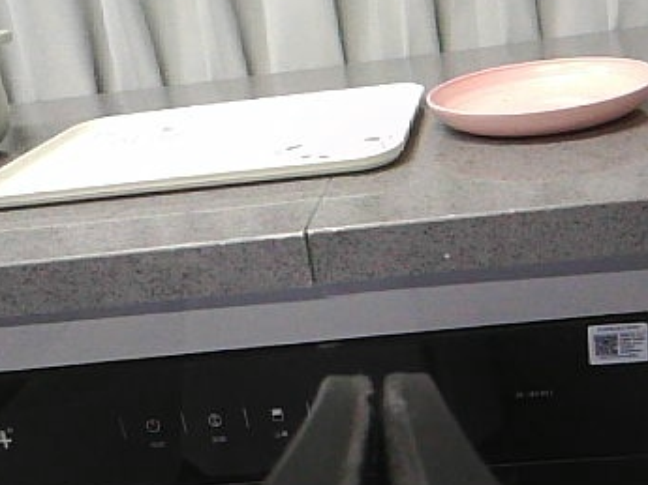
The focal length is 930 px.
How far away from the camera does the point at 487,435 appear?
2.223 feet

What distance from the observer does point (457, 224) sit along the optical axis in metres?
0.603

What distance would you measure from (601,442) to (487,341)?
0.115 metres

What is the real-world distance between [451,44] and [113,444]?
2.339ft

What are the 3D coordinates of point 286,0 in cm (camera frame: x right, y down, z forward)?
(-4.9, -31.3, 120.1)

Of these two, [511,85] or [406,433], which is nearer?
[406,433]

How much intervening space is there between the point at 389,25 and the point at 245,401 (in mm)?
668

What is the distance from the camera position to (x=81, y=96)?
1286mm

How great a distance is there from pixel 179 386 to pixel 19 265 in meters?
0.142

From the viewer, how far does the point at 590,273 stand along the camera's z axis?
0.615 meters

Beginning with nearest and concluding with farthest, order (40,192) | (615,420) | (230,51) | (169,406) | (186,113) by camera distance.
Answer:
1. (615,420)
2. (169,406)
3. (40,192)
4. (186,113)
5. (230,51)

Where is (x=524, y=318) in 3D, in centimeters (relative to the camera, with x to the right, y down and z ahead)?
(13.9, 5.3, 63.8)

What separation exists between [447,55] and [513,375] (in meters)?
0.612

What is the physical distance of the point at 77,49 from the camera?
1.282 m

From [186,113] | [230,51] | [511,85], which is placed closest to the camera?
[511,85]

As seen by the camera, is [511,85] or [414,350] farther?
[511,85]

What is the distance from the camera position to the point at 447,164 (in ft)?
2.333

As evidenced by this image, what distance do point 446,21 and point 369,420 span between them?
114.9 centimetres

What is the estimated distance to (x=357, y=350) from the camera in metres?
0.666

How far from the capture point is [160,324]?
67.5 centimetres

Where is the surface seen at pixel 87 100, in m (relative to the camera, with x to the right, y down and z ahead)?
(-0.315, -0.190, 1.260)

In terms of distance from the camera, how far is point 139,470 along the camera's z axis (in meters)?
0.729

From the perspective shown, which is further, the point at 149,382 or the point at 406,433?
the point at 149,382
